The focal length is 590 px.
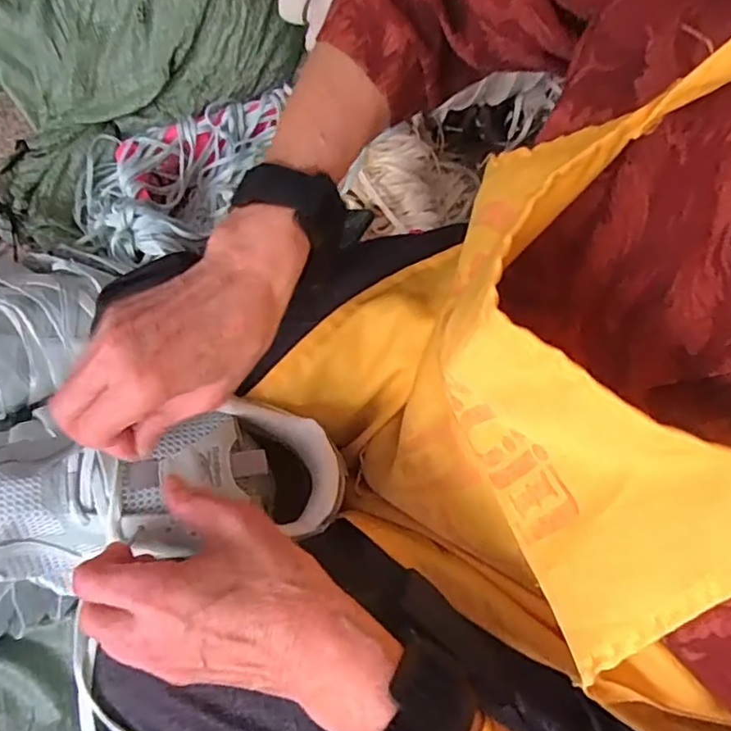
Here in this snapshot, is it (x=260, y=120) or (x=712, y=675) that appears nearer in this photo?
(x=712, y=675)

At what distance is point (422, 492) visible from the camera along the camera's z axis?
1.218ft

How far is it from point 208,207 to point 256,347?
1.801ft

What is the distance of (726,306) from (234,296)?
20.9 cm

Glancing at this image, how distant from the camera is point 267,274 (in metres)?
0.313

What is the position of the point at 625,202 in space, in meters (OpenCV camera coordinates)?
(0.104, -0.069, 0.262)

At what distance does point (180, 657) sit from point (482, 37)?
0.358m

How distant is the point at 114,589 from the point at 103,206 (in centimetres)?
66.7

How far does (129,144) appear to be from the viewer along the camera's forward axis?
0.741 meters

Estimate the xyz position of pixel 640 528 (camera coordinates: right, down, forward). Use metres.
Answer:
(0.101, 0.061, 0.249)

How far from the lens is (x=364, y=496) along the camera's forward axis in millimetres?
424

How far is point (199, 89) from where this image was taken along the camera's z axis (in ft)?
2.599

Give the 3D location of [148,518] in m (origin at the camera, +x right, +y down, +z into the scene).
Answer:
(-0.131, 0.089, 0.341)

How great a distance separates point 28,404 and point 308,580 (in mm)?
575

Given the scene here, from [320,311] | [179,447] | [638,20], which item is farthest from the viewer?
[320,311]

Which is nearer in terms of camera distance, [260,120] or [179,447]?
[179,447]

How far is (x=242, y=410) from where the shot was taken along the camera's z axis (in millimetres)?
388

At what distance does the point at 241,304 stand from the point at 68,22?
0.714 meters

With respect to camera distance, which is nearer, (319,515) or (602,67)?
(602,67)

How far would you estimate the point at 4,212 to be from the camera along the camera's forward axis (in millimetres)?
791

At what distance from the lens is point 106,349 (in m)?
0.285

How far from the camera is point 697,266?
0.230 metres

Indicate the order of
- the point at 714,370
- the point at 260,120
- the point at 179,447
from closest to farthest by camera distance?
the point at 714,370
the point at 179,447
the point at 260,120
